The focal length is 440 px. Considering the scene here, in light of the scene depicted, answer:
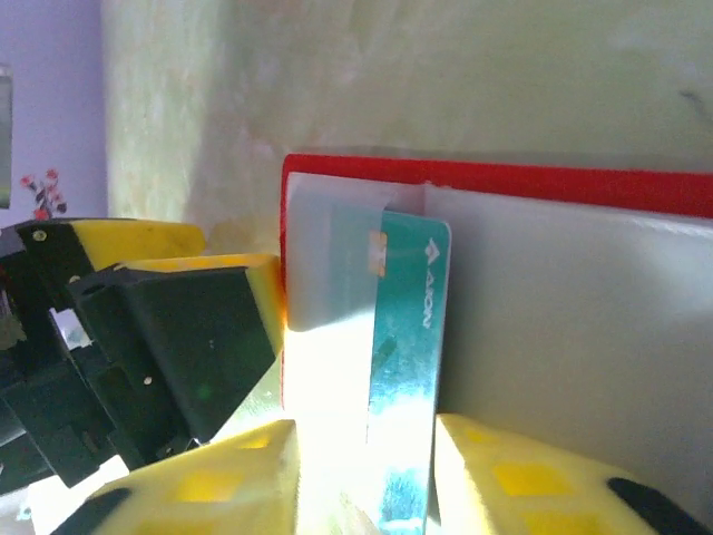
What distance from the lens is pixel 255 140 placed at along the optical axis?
187 millimetres

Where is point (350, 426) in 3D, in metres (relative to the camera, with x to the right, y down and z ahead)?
(-0.003, 0.049, 0.134)

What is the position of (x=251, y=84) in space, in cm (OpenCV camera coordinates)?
(-4.6, -7.9, 18.5)

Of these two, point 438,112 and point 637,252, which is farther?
point 438,112

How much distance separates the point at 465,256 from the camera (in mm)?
96

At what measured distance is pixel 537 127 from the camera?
0.286 ft

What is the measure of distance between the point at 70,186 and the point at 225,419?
0.562m

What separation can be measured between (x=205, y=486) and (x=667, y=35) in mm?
105

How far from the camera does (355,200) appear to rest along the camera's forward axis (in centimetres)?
11.9

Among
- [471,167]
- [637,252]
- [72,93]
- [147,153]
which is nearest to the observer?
[637,252]

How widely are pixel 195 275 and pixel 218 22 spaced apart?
144mm

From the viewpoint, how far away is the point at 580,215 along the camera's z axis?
0.250ft

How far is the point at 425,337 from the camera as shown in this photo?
99 millimetres

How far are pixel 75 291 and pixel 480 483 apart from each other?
0.114 metres

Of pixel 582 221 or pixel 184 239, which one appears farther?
pixel 184 239

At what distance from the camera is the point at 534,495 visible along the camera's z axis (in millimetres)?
61

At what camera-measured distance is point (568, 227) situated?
0.078 meters
